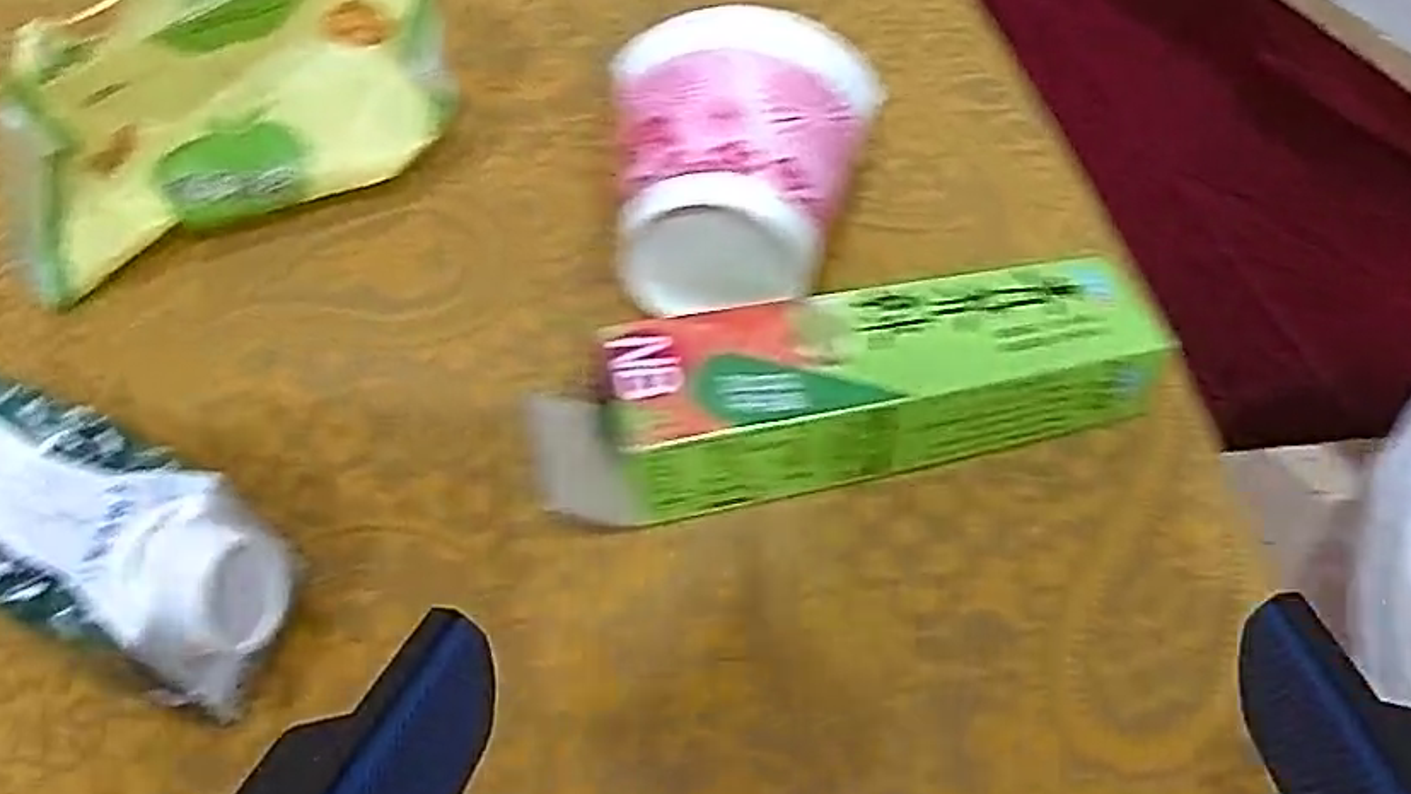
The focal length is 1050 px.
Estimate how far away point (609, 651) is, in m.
0.230
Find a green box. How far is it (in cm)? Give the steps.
Location: (831, 390)
Edges: (534, 447), (1155, 317)
Span in pixels = √((1155 − 534)² + (447 − 317)²) = 634 px
Actual span ≈ 16.8 cm
Distance = focal length × actual span ÷ span in pixels = 1050 × 16.8 ÷ 634 = 27.8 cm
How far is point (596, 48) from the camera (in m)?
0.381
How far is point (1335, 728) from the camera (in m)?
0.086
